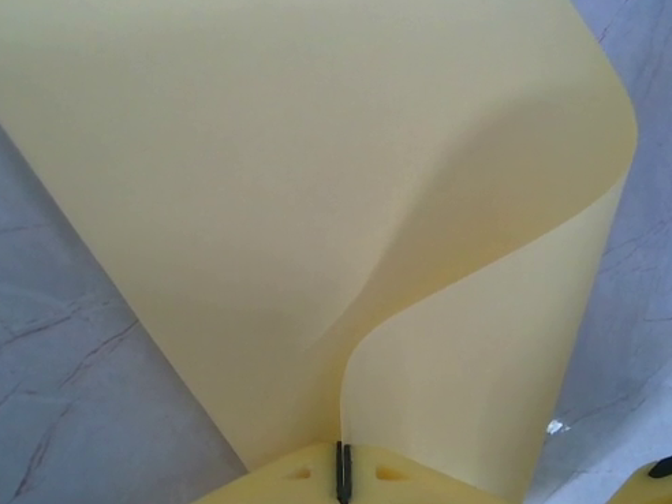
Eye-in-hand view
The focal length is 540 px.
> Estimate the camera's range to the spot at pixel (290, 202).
8.6 centimetres.
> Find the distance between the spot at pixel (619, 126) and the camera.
12.9 centimetres.
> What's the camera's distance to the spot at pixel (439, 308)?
10.6 centimetres.
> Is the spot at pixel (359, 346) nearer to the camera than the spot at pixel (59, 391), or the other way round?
The spot at pixel (59, 391).
